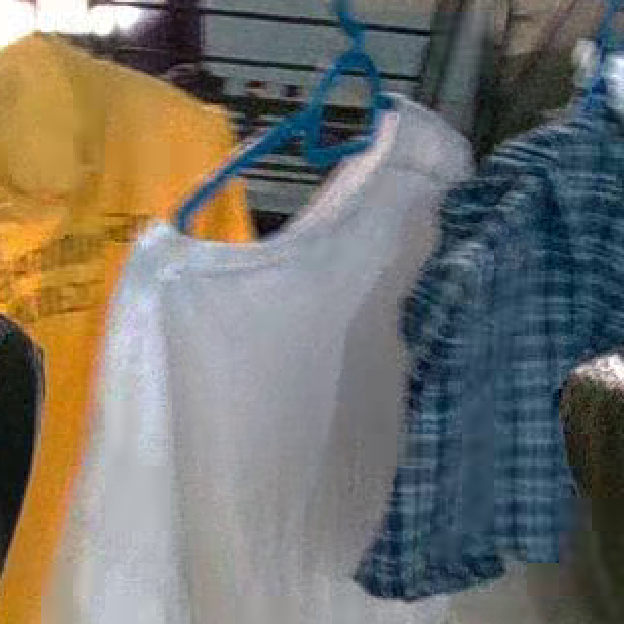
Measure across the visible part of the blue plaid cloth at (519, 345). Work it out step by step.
Real size: about 29.2 cm
Opposite edges: (430, 593), (604, 112)
Size in pixels = sqrt((604 - 430)^2 + (593 - 112)^2) = 512 px
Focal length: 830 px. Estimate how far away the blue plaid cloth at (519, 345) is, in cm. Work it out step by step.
Distance = focal length * real size / size in pixels = 830 * 29.2 / 512 = 47.3 cm
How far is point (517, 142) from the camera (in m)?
0.465
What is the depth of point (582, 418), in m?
0.101
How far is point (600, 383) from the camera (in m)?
0.096
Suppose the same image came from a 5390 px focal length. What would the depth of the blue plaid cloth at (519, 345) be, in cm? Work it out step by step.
Distance = focal length * real size / size in pixels = 5390 * 29.2 / 512 = 307.4 cm
